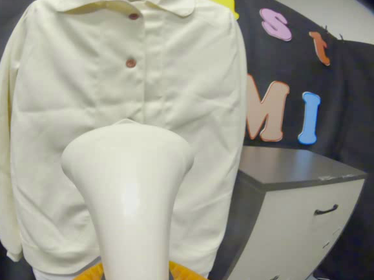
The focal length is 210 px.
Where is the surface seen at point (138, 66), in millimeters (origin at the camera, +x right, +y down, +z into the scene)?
(-59, -117, 262)

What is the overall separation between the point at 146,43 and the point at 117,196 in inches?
9.99

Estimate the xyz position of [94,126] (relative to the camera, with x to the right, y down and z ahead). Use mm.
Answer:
(-113, -23, 242)

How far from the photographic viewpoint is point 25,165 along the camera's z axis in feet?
0.69

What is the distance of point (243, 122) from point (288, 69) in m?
0.76

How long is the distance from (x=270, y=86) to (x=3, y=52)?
0.91 meters

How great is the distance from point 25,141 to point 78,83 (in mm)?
112

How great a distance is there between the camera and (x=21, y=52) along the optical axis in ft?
0.67

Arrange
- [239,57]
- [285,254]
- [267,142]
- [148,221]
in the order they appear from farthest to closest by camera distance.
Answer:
1. [267,142]
2. [285,254]
3. [239,57]
4. [148,221]

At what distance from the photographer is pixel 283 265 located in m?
0.43

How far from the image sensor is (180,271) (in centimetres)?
10.5

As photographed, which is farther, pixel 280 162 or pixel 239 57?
pixel 280 162

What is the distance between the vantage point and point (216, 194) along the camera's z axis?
1.001ft

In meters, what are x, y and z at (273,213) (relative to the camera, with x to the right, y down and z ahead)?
(0.167, 0.144, 0.337)

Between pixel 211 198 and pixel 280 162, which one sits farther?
pixel 280 162

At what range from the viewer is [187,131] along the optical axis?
0.934 ft

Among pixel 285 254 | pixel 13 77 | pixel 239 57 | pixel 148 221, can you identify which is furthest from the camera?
pixel 285 254

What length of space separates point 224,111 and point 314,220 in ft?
1.30

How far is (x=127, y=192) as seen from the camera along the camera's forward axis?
10.5cm

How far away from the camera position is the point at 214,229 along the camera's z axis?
307mm

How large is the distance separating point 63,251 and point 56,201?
0.312 feet

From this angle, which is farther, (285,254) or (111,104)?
(285,254)

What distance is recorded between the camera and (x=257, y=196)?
12.52 inches
